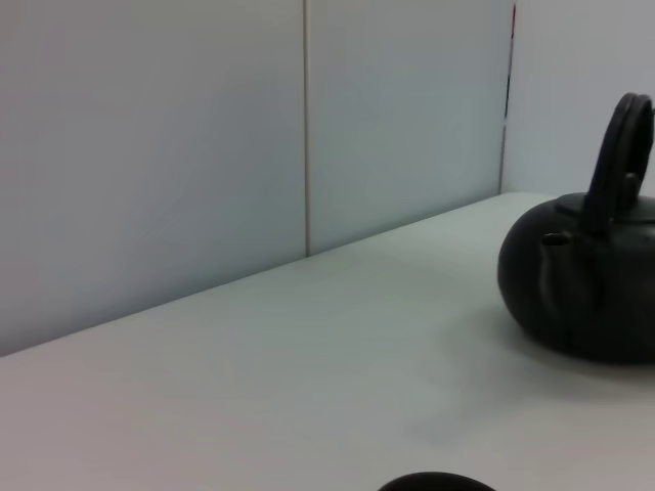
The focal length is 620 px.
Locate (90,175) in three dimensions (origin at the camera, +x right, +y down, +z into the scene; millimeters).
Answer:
(-152, -48, 417)

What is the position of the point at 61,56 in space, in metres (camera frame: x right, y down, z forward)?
(-0.160, -0.118, 0.389)

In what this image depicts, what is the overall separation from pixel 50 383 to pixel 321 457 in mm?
172

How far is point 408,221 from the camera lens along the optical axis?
718mm

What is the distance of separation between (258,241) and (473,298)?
18.7 centimetres

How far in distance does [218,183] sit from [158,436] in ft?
0.781

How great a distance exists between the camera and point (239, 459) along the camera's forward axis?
0.286 meters

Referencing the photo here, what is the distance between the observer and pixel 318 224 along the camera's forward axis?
595mm

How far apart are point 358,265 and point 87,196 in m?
0.245

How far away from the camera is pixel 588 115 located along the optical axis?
2.616ft

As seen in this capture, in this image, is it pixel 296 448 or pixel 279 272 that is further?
pixel 279 272

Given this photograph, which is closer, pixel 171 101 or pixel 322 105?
pixel 171 101

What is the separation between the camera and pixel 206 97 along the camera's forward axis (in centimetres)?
47.1

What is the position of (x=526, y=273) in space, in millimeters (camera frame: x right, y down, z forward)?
(123, 15, 373)

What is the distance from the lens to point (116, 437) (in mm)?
305

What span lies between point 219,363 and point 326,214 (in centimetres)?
25.6

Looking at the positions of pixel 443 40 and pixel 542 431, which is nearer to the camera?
pixel 542 431

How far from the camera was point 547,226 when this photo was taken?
372 millimetres

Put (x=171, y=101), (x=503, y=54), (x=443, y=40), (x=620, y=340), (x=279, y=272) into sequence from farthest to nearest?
(x=503, y=54) → (x=443, y=40) → (x=279, y=272) → (x=171, y=101) → (x=620, y=340)

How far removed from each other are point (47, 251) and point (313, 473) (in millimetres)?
237

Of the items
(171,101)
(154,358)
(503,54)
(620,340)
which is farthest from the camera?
(503,54)

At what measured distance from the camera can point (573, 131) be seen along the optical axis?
0.813 m

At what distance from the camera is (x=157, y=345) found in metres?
0.404
